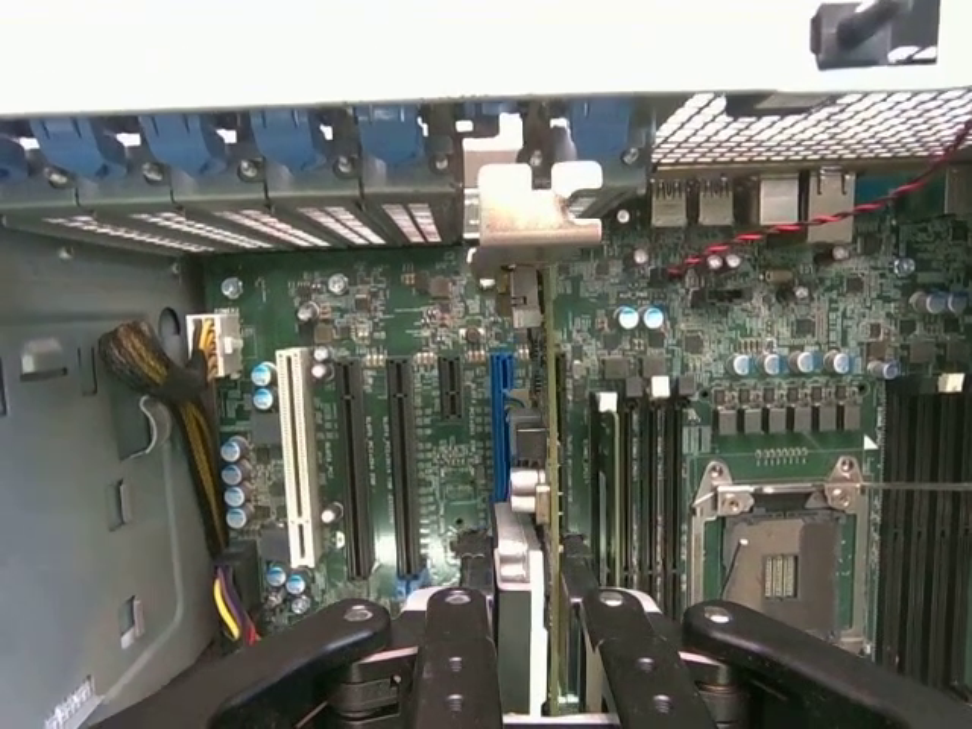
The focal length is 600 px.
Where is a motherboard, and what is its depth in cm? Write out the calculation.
Position in the image: (723, 383)
Endpoints: (218, 423), (887, 419)
Size in the image = √((887 - 218)² + (423 - 419)²) = 669 px
Actual size ≈ 27.6 cm
Depth = focal length · actual size / size in the image = 600 · 27.6 / 669 = 24.8 cm
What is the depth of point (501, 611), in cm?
12.3
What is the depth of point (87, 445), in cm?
17.1
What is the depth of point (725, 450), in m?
0.247
